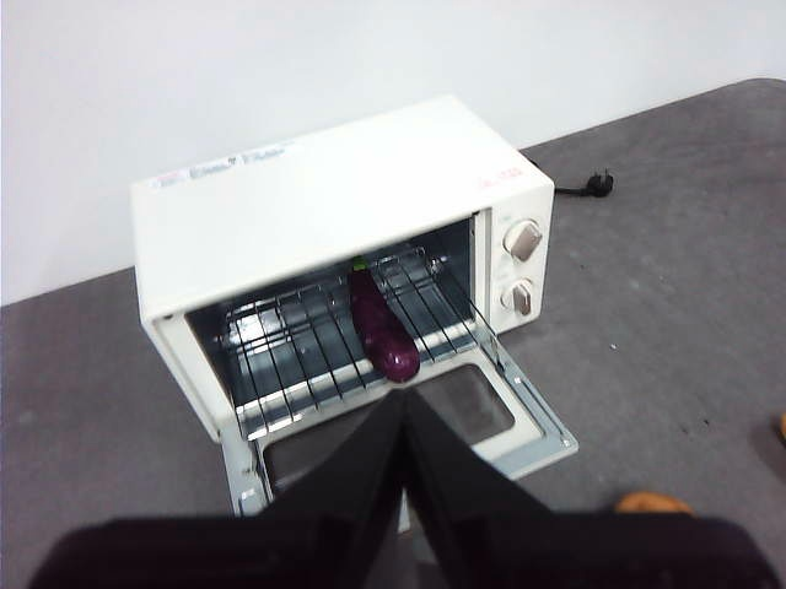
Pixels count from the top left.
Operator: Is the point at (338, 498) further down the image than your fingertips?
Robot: yes
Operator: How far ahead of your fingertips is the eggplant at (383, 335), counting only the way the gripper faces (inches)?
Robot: 13.7
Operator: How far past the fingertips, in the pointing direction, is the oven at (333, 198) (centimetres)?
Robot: 39.7
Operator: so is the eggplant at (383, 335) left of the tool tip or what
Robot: yes
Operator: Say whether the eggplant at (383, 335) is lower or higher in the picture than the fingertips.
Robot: higher
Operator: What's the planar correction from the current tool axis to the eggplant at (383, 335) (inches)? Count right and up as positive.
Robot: -0.7, -5.4
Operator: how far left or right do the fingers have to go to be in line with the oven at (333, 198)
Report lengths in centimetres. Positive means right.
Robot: -6.4
